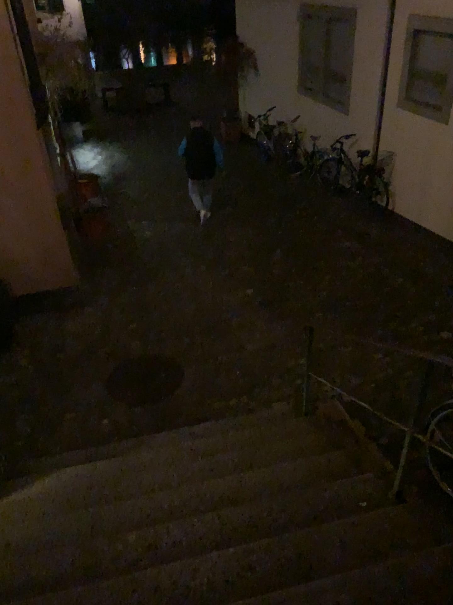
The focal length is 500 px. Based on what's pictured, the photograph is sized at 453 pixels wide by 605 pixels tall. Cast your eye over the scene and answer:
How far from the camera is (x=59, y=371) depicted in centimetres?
473

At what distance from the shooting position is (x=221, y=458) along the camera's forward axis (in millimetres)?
3225

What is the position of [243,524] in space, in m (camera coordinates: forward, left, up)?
(2.41, -0.08, -1.10)

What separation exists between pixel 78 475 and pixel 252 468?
1.19 metres

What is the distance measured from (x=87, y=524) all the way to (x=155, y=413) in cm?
157

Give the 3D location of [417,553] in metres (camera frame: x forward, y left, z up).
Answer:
(2.00, -0.77, -1.03)

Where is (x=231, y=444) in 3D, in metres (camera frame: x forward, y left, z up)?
(3.46, -0.04, -1.03)

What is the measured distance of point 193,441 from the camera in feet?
11.8

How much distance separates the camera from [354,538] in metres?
2.16

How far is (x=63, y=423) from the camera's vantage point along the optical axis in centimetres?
413

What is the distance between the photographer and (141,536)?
2424 millimetres

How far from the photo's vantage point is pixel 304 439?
3355mm

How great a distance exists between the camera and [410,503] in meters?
2.41

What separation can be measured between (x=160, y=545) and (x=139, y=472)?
92 centimetres

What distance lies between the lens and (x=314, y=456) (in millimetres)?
3059
